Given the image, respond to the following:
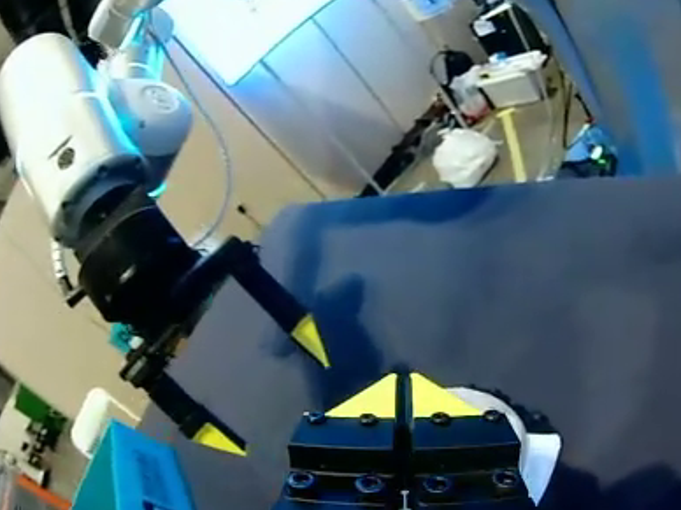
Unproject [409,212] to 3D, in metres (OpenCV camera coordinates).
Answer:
(0.109, -0.066, 0.576)

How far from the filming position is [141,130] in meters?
0.30

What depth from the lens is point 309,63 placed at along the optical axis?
7.144 feet

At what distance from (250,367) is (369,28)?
2.54m

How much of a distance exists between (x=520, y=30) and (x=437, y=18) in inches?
30.99

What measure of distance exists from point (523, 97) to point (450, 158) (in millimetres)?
759

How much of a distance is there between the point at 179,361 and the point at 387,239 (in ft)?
2.19

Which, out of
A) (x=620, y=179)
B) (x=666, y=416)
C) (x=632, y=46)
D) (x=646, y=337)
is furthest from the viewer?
(x=632, y=46)

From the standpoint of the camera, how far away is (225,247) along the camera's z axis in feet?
0.80

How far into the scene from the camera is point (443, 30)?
2.44m

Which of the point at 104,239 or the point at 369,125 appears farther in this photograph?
the point at 369,125

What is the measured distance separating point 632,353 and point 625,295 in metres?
0.06

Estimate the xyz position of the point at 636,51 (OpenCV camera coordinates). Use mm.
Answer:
(451, -323, 377)

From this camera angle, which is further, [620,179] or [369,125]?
[369,125]

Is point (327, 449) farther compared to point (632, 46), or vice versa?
point (632, 46)

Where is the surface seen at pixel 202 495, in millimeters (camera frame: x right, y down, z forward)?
(-236, 378, 472)

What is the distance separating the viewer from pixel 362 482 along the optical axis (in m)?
0.07

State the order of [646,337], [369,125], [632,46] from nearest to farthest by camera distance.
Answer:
[646,337], [632,46], [369,125]

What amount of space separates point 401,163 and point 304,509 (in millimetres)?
2619

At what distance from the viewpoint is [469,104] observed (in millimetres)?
2207

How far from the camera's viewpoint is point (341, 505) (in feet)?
0.21

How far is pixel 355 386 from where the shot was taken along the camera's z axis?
1.355ft

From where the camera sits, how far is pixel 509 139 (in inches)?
74.37
